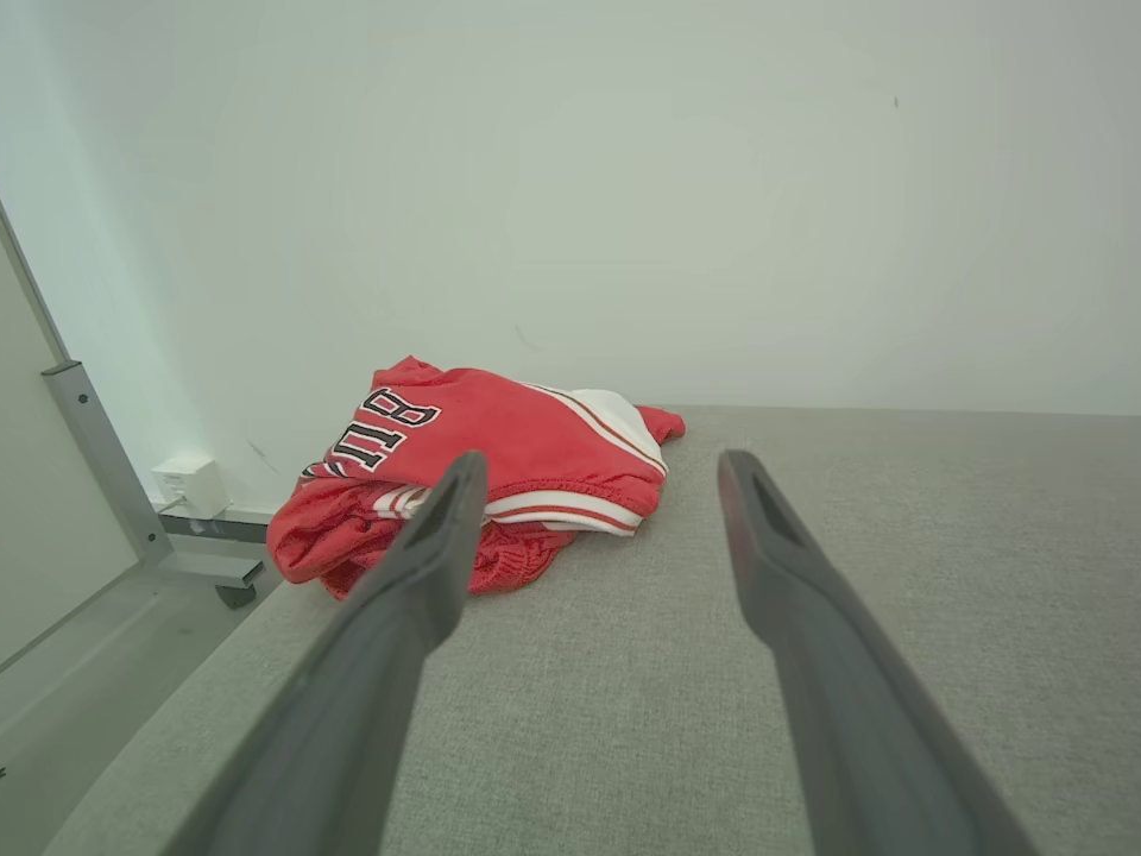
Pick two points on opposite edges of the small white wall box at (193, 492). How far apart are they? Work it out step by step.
True span: about 10.0 cm
Opposite edges: (181, 458), (202, 517)
Span in the image = sqrt((202 - 181)^2 + (517 - 458)^2) = 63 px
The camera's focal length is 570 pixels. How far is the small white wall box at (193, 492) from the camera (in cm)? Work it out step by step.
Depth = focal length * true span / span in the image = 570 * 10.0 / 63 = 90.5 cm
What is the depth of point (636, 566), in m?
0.315
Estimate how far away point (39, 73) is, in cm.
67.0
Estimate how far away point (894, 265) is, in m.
0.579
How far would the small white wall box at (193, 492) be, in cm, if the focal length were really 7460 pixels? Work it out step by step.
Depth = focal length * true span / span in the image = 7460 * 10.0 / 63 = 1184.1 cm
